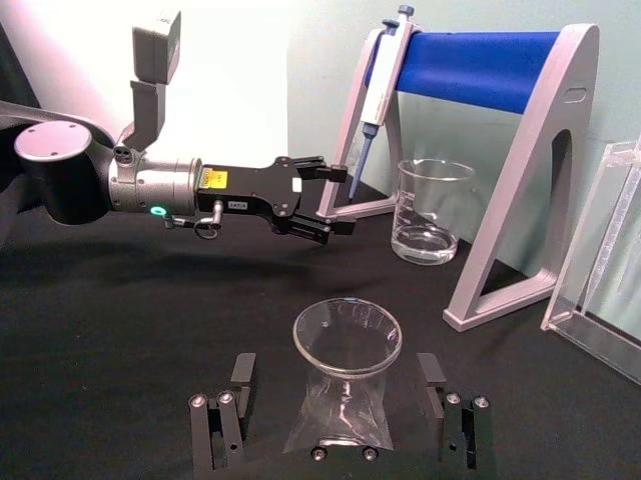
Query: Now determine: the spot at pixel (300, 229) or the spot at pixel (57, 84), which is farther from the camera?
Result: the spot at pixel (57, 84)
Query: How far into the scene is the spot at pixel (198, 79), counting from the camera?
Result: approximately 94.9 centimetres
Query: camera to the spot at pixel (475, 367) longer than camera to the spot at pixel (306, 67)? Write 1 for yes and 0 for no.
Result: 0
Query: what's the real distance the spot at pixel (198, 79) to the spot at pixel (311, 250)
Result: approximately 64.8 centimetres
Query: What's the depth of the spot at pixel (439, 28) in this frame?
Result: approximately 54.0 centimetres
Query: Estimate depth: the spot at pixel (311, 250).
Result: approximately 52.6 centimetres
